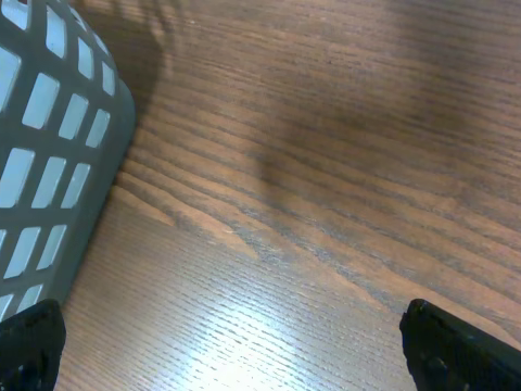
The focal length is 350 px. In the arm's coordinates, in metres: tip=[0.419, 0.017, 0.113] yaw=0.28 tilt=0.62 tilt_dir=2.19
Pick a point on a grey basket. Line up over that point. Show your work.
Grey basket: pixel (8, 110)
Spot straight below the gripper: (271, 277)
Offset right in the image ≈ -0.081 m
Offset up in the image ≈ 0.066 m
Image right, in the arm's axes = (cos(yaw), sin(yaw)) = (cos(0.28), sin(0.28)) = (0.961, 0.276)
Image up, in the arm's axes = (-sin(yaw), cos(yaw)) = (-0.276, 0.961)
Move = offset right · image right + offset up · image up = -0.081 · (0.961, 0.276) + 0.066 · (-0.276, 0.961) = (-0.096, 0.041) m
Goal = tip + move = (0.419, 0.017) + (-0.096, 0.041) = (0.323, 0.058) m
Distance to move = √((-0.096)² + 0.041²) = 0.104 m
Already lined up (within 0.02 m)? 0.104 ≥ 0.02, so no
